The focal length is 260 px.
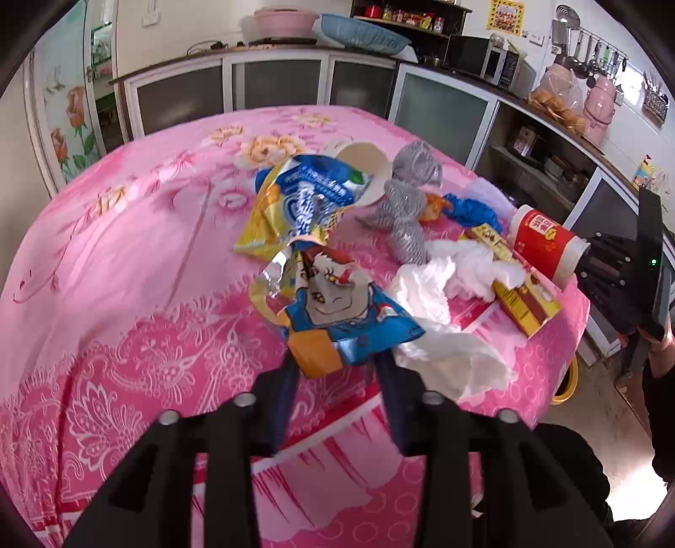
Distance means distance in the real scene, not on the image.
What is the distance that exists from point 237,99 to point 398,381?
1.230 metres

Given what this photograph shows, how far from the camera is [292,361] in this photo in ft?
0.335

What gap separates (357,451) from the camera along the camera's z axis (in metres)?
0.127

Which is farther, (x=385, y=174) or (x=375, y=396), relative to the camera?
(x=385, y=174)

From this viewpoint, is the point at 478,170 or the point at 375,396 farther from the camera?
the point at 478,170

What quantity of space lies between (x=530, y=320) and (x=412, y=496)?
167 millimetres

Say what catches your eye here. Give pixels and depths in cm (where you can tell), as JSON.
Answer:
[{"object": "pink cloth", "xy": [127, 261], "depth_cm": 18.6}, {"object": "yellow carton", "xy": [523, 295], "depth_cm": 18.2}, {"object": "cartoon snack wrapper", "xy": [338, 312]}]

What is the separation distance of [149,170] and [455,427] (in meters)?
0.452

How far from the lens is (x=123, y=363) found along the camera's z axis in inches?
5.19

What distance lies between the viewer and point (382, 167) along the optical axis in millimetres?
251

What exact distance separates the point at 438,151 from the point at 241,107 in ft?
3.022

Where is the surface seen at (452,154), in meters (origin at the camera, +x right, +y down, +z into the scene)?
(0.581, -0.668, 1.100)

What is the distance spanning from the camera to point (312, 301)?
0.123 metres

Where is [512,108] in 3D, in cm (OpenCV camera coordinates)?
(77.3, -78.8, 73.7)

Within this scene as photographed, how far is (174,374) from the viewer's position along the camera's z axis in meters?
0.138

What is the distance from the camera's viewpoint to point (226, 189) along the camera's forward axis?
0.272 meters

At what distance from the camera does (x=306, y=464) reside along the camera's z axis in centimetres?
11.9

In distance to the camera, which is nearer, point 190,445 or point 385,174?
point 190,445
